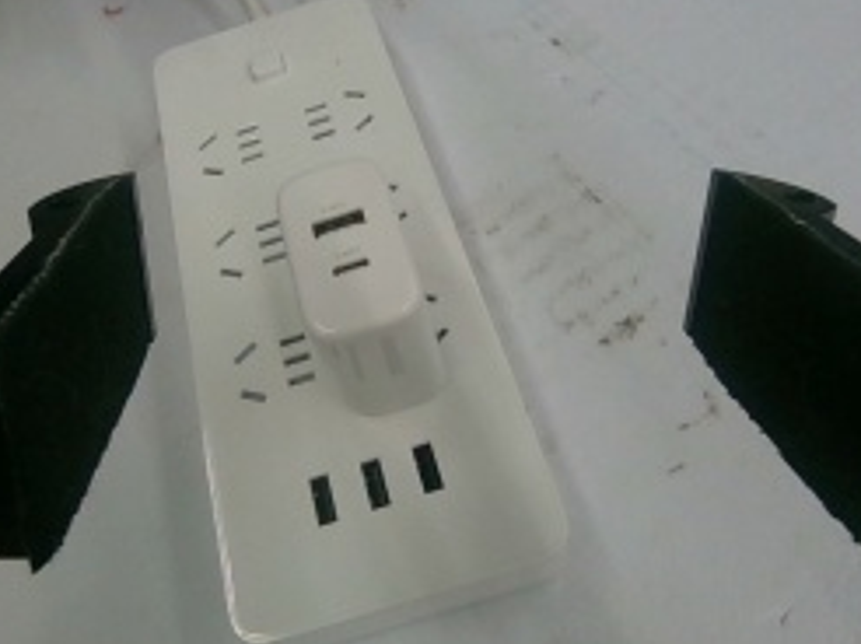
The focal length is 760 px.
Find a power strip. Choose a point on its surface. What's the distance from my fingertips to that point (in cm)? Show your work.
Where the fingertips would meet: at (419, 306), depth ≈ 11.2 cm
Power strip: at (383, 488), depth ≈ 19.2 cm
Forward = object depth - fingertip depth = 19.2 - 11.2 = 8.0 cm
Right of the fingertips ≈ -0.3 cm
Down from the fingertips ≈ 5.1 cm
Straight-line distance = sqrt(forward^2 + right^2 + down^2) = sqrt(8.0^2 + (-0.3)^2 + 5.1^2) = 9.5 cm
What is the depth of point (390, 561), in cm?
18.3
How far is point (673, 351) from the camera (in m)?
0.227
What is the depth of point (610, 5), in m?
0.304
